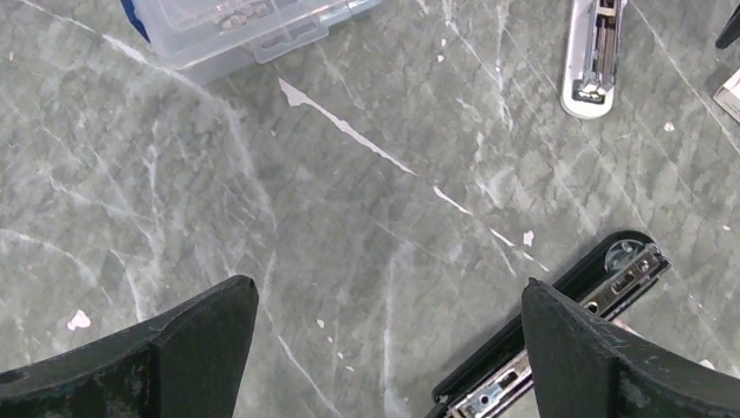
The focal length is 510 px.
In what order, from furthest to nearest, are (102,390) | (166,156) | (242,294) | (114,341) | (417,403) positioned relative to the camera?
(166,156) → (417,403) → (242,294) → (114,341) → (102,390)

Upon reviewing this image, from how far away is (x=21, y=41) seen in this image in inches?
13.04

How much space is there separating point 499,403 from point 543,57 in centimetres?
20.6

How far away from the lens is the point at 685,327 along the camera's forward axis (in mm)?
276

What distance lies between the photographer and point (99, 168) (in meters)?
0.31

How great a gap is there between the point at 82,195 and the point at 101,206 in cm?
1.3

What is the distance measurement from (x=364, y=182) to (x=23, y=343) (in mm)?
213

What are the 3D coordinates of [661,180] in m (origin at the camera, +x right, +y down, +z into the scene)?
(0.174, -0.017, 0.293)

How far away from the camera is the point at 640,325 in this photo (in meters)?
0.28

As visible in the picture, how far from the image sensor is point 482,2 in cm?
32.0

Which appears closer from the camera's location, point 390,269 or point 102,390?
point 102,390

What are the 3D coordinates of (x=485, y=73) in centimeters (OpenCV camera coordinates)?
(7.1, -8.3, 31.1)

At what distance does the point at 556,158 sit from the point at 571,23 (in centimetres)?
8.5

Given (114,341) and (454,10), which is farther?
(454,10)

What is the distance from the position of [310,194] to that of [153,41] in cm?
11.5

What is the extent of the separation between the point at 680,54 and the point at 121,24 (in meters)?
0.35

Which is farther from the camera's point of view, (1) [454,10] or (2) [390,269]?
(1) [454,10]

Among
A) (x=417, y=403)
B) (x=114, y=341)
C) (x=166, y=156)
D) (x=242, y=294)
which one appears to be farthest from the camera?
(x=166, y=156)

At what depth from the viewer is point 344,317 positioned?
11.39 inches

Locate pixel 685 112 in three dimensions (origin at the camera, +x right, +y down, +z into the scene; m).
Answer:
(0.193, -0.059, 0.299)

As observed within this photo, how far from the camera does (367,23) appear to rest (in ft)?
1.05

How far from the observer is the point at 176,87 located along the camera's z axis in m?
0.32

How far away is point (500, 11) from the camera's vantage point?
1.043 feet
